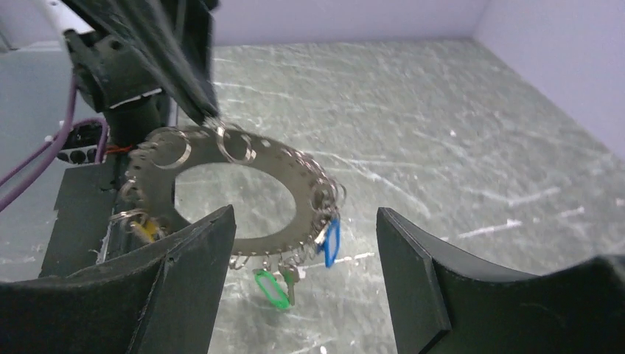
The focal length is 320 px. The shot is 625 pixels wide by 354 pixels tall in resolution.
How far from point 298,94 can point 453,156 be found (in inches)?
10.96

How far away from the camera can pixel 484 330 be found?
5.8cm

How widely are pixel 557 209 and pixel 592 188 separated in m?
0.094

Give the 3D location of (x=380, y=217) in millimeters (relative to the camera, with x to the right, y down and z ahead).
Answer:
(27, 18, 136)

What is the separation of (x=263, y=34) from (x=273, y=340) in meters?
0.597

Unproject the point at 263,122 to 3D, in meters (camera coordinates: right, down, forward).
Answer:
(-0.086, -0.083, 0.501)

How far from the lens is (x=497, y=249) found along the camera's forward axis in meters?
0.389

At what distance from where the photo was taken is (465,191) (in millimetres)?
448

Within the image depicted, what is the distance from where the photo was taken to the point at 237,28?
654 mm

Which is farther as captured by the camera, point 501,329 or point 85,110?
point 85,110

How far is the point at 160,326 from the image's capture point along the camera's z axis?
0.078 meters

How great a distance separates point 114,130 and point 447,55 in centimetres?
67.5

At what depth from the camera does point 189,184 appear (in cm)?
40.7

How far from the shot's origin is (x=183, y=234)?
110mm

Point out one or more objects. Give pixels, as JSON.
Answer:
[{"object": "keyring", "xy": [298, 181]}]

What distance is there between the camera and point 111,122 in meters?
0.398

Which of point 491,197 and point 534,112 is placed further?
point 534,112

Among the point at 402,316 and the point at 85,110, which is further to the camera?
the point at 85,110
